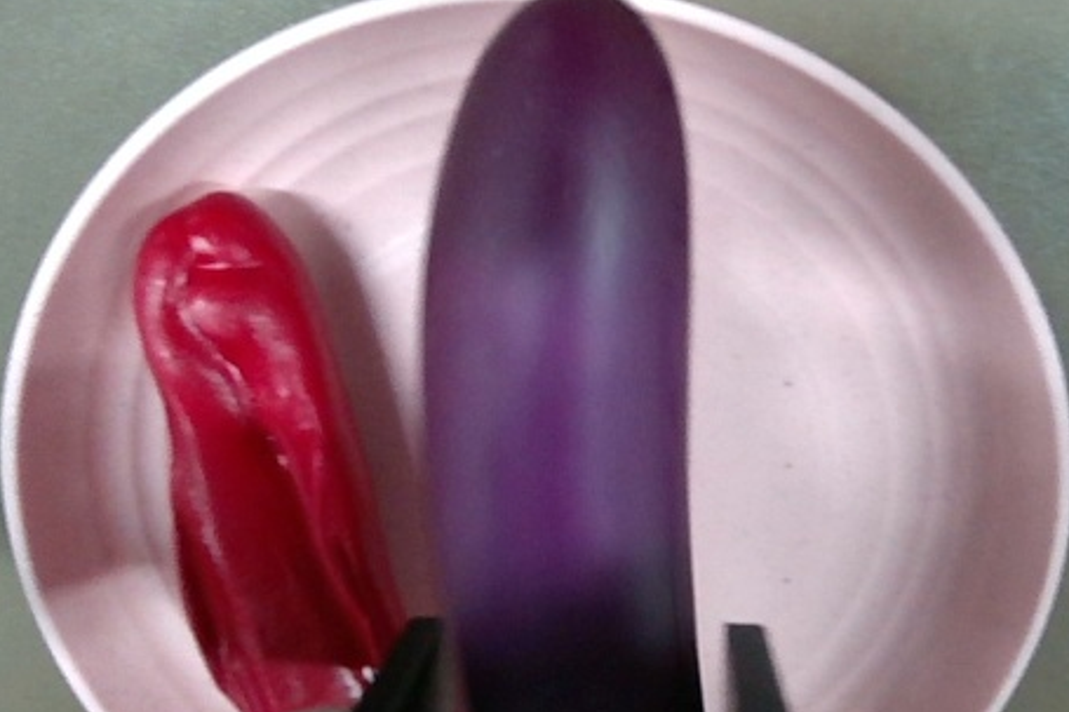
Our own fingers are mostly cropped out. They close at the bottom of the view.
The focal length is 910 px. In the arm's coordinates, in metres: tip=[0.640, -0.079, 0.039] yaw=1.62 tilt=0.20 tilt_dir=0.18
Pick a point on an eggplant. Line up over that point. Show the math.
Eggplant: at (565, 395)
Going straight down, the gripper lands at: (584, 704)
Offset right in the image ≈ 0.000 m
Offset up in the image ≈ 0.067 m
Image right, in the arm's axes = (cos(yaw), sin(yaw)) = (cos(1.62), sin(1.62)) = (-0.049, 0.999)
Image up, in the arm's axes = (-sin(yaw), cos(yaw)) = (-0.999, -0.049)
Move = offset right × image right + offset up × image up = 0.000 × (-0.049, 0.999) + 0.067 × (-0.999, -0.049) = (-0.067, -0.003) m
Target = tip + move = (0.640, -0.079) + (-0.067, -0.003) = (0.573, -0.082) m
Distance to move = √((-0.067)² + (-0.003)²) = 0.067 m
Lined up to begin with (within 0.02 m)? 0.067 ≥ 0.02, so no
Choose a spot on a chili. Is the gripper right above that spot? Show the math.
Chili: at (257, 471)
Going straight down, the gripper lands at: (584, 704)
Offset right in the image ≈ -0.056 m
Offset up in the image ≈ 0.044 m
Image right, in the arm's axes = (cos(yaw), sin(yaw)) = (cos(1.62), sin(1.62)) = (-0.049, 0.999)
Image up, in the arm's axes = (-sin(yaw), cos(yaw)) = (-0.999, -0.049)
Move = offset right × image right + offset up × image up = -0.056 × (-0.049, 0.999) + 0.044 × (-0.999, -0.049) = (-0.041, -0.058) m
Target = tip + move = (0.640, -0.079) + (-0.041, -0.058) = (0.599, -0.137) m
Distance to move = √((-0.041)² + (-0.058)²) = 0.071 m
Lined up (within 0.02 m)? 0.071 ≥ 0.02, so no
